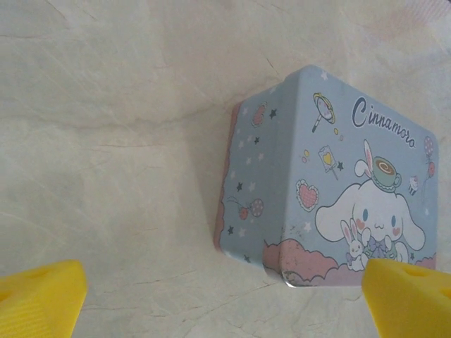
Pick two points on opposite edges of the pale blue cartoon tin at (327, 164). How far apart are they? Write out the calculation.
Real size ≈ 12.6 cm
Endpoints: (324, 285), (330, 75)
Size in the image = √((330 - 324)² + (285 - 75)²) = 210 px
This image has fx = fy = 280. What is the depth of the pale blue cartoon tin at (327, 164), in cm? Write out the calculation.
Distance from the camera = focal length × real size / size in the image = 280 × 12.6 / 210 = 16.8 cm
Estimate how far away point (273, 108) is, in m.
0.175
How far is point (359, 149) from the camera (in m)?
0.182
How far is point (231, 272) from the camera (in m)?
0.214
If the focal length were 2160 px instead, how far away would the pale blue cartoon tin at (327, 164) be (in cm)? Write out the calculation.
Distance from the camera = focal length × real size / size in the image = 2160 × 12.6 / 210 = 129.6 cm
